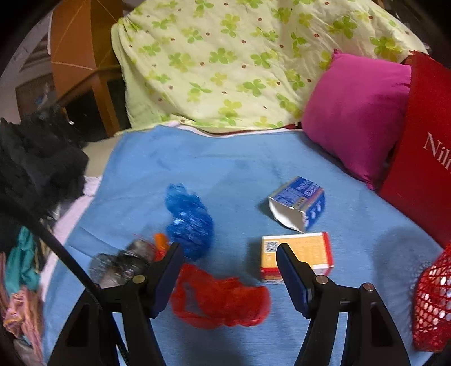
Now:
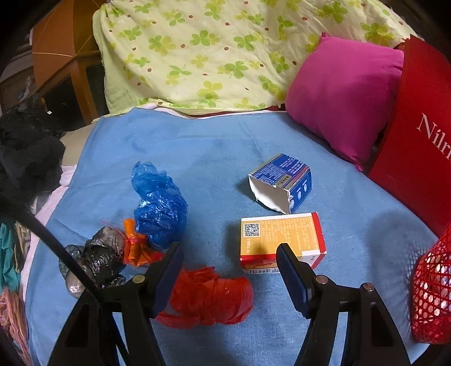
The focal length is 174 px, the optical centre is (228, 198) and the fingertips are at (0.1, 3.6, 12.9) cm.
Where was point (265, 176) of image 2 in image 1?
[283, 199]
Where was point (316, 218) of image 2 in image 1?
[327, 237]
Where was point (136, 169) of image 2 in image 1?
[170, 190]
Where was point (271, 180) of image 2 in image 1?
[288, 202]
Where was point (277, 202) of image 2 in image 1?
[294, 221]
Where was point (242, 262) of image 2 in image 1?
[263, 274]
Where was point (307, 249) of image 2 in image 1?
[317, 263]
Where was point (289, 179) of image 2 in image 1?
[304, 201]
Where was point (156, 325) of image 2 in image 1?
[184, 325]
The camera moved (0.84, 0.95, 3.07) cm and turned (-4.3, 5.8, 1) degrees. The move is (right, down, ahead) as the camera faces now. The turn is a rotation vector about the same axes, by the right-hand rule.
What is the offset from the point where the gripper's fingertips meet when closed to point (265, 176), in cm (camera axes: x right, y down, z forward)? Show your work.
In image 1: (283, 199)
Lens distortion: small
With the camera's turn undone = (283, 199) rotated by (4.3, -5.8, -1) degrees = (264, 185)
Shift in y = 185 - 176 = 9 px, too small to triangulate
Estimated depth ~ 22.2 cm
Right of the camera = (x - centre x) * depth / focal length = (265 - 228) * 22.2 / 174 = 4.7 cm
Down from the camera = (y - centre y) * depth / focal length = (176 - 198) * 22.2 / 174 = -2.8 cm
Offset = (right, down, depth) - fingertips = (4.7, -2.8, 22.2) - (0.1, 3.6, 12.9) = (4.6, -6.4, 9.3) cm
Between the fingers? no
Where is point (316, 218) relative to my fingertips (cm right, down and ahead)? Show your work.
In image 1: (327, 237)
Lens distortion: too large to triangulate
Estimated depth ~ 15.8 cm
Right of the camera ~ 8.9 cm
Down from the camera ~ 2.1 cm
Offset = (right, down, depth) - fingertips = (8.9, 2.1, 15.8) - (0.1, 3.6, 12.9) = (8.8, -1.5, 2.9) cm
Between the fingers? no
